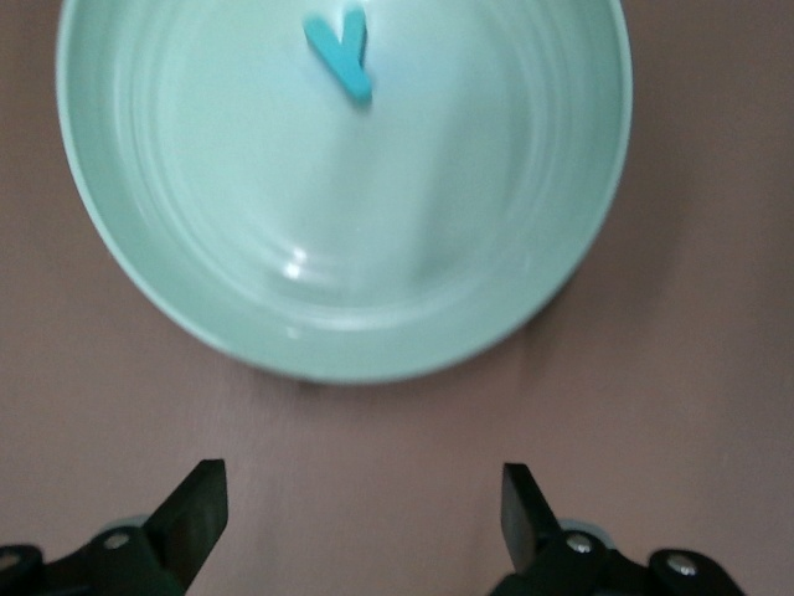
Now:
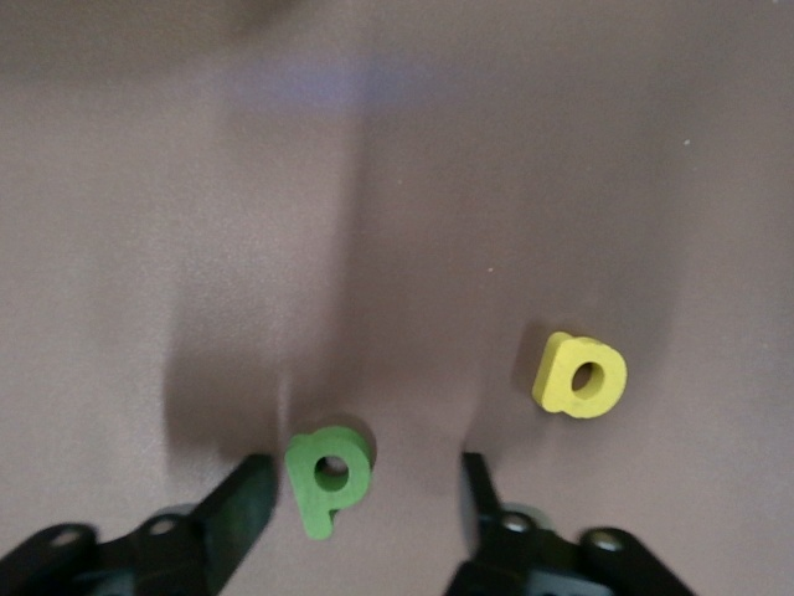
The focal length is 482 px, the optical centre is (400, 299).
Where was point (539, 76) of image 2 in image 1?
[633, 416]
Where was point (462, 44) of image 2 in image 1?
[587, 395]
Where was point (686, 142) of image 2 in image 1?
[726, 461]
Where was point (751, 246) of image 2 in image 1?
[768, 530]
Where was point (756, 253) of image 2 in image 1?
[772, 535]
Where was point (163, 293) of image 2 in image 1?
[378, 524]
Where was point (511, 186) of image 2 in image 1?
[608, 479]
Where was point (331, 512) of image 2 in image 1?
out of view
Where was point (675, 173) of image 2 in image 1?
[717, 479]
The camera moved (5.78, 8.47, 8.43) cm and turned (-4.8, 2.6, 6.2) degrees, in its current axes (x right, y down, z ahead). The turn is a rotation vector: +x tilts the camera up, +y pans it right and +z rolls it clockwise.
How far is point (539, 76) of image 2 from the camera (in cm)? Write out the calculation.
Same point in image 1: (633, 416)
Lens distortion: small
Corrected for the turn = (633, 416) rotated by (4.8, -2.6, -6.2) degrees = (612, 348)
Disparity in y = 348 - 76 = 272 px
Pixels from centre = 348 - 299 = 49 px
Depth = (focal length · move down - pixels from centre · move ahead) / disparity = (482 · 8.47 - 49 · 8.43) / 272 = (4082.54 - 413.07) / 272 = 3669.47 / 272 = 13.5 cm
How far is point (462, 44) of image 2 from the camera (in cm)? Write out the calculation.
Same point in image 1: (587, 395)
Lens distortion: small
Corrected for the turn = (587, 395) rotated by (4.8, -2.6, -6.2) degrees = (567, 334)
Disparity in y = 334 - 44 = 290 px
Pixels from centre = 334 - 299 = 35 px
Depth = (focal length · move down - pixels from centre · move ahead) / disparity = (482 · 8.47 - 35 · 8.43) / 290 = (4082.54 - 295.05) / 290 = 3787.49 / 290 = 13.1 cm
